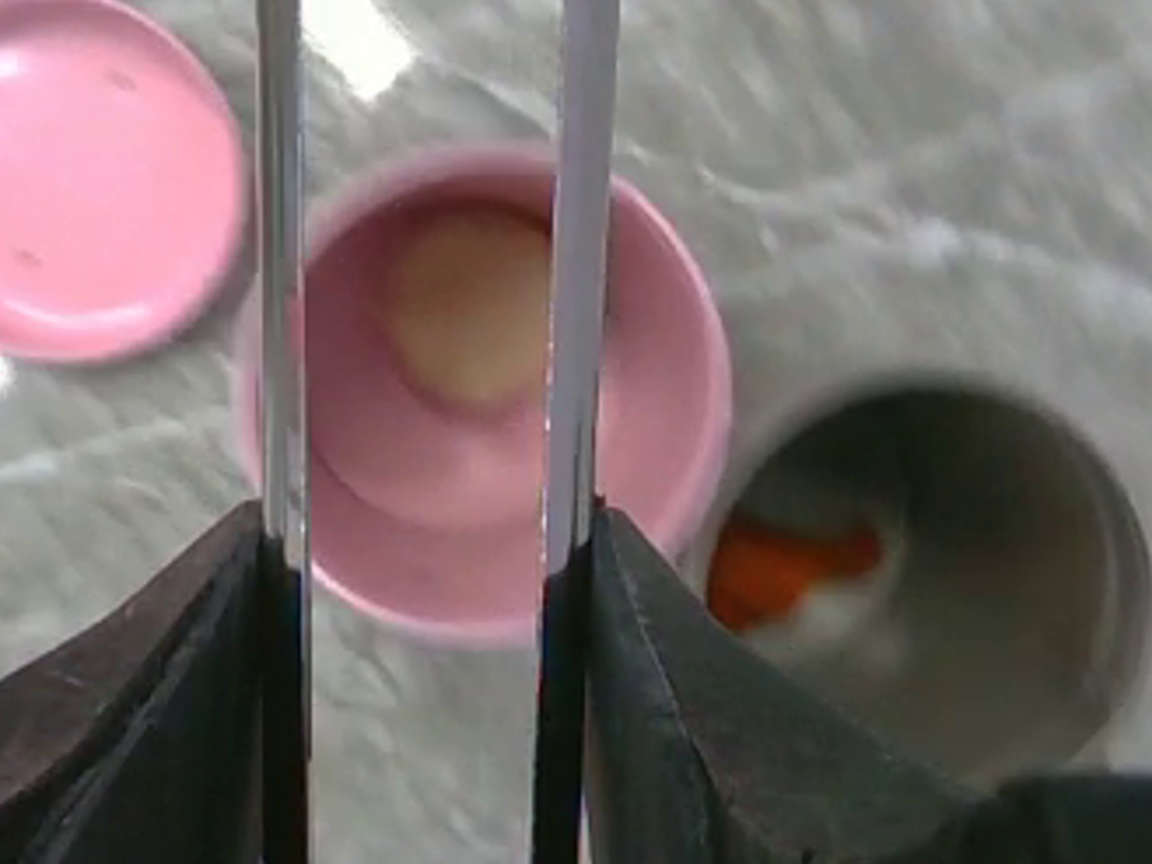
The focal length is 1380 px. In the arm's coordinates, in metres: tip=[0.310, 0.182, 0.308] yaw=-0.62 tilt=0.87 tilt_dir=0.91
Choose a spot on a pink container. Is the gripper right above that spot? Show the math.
Pink container: pixel (642, 407)
Spot straight below the gripper: (422, 418)
Gap right in the image ≈ 0.051 m
Gap up in the image ≈ 0.008 m
Image right, in the arm's axes = (cos(yaw), sin(yaw)) = (cos(-0.62), sin(-0.62)) = (0.814, -0.581)
Image up, in the arm's axes = (-sin(yaw), cos(yaw)) = (0.581, 0.814)
Move = gap right × image right + gap up × image up = 0.051 × (0.814, -0.581) + 0.008 × (0.581, 0.814) = (0.046, -0.023) m
Target = tip + move = (0.310, 0.182) + (0.046, -0.023) = (0.356, 0.159) m
Distance to move = √(0.046² + (-0.023)²) = 0.051 m
Lined up (within 0.02 m)? 0.051 ≥ 0.02, so no
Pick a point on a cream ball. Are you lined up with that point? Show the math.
Cream ball: pixel (474, 302)
Spot straight below the gripper: (422, 418)
Gap right in the image ≈ 0.015 m
Gap up in the image ≈ 0.035 m
Image right, in the arm's axes = (cos(yaw), sin(yaw)) = (cos(-0.62), sin(-0.62)) = (0.814, -0.581)
Image up, in the arm's axes = (-sin(yaw), cos(yaw)) = (0.581, 0.814)
Move = gap right × image right + gap up × image up = 0.015 × (0.814, -0.581) + 0.035 × (0.581, 0.814) = (0.033, 0.020) m
Target = tip + move = (0.310, 0.182) + (0.033, 0.020) = (0.343, 0.202) m
Distance to move = √(0.033² + 0.020²) = 0.039 m
Lined up (within 0.02 m)? 0.039 ≥ 0.02, so no
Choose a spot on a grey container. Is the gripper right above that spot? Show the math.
Grey container: pixel (1048, 547)
Spot straight below the gripper: (422, 418)
Gap right in the image ≈ 0.159 m
Gap up in the image ≈ -0.029 m
Image right, in the arm's axes = (cos(yaw), sin(yaw)) = (cos(-0.62), sin(-0.62)) = (0.814, -0.581)
Image up, in the arm's axes = (-sin(yaw), cos(yaw)) = (0.581, 0.814)
Move = gap right × image right + gap up × image up = 0.159 × (0.814, -0.581) + (-0.029) × (0.581, 0.814) = (0.113, -0.116) m
Target = tip + move = (0.310, 0.182) + (0.113, -0.116) = (0.423, 0.066) m
Distance to move = √(0.113² + (-0.116)²) = 0.162 m
Lined up (within 0.02 m)? 0.162 ≥ 0.02, so no
